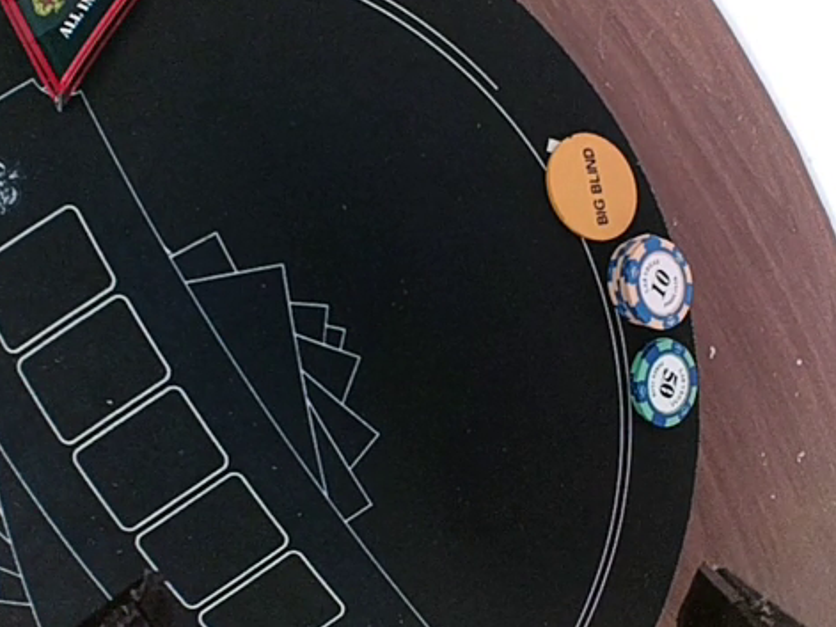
lateral correction for the red triangle marker - Left.
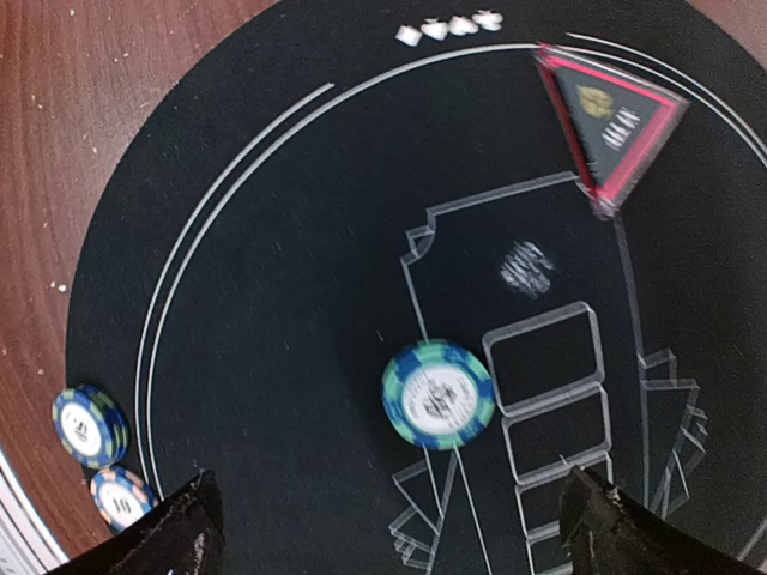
lateral correction for the chip near column 438, row 386 - Right.
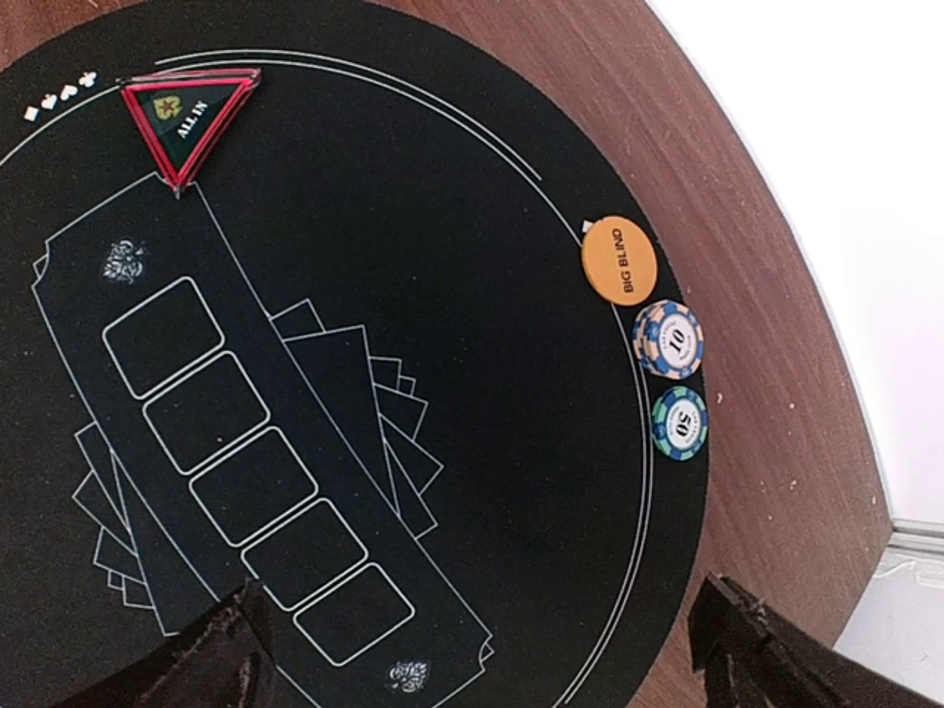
lateral correction for the red triangle marker - Left.
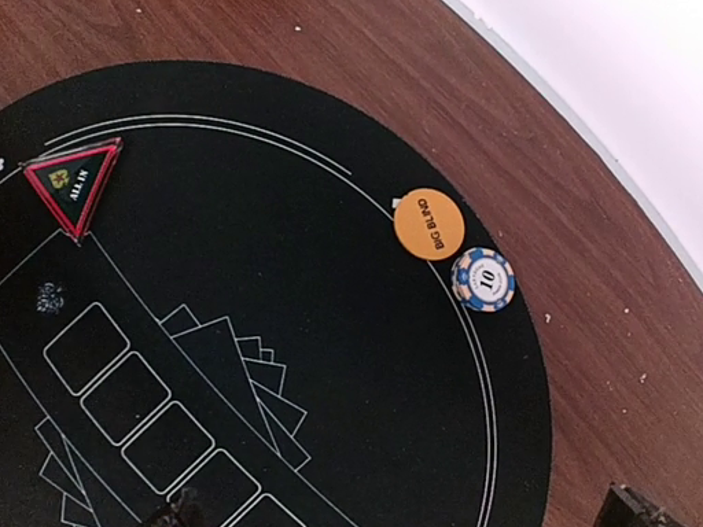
lateral correction for the orange Big Blind button - Right.
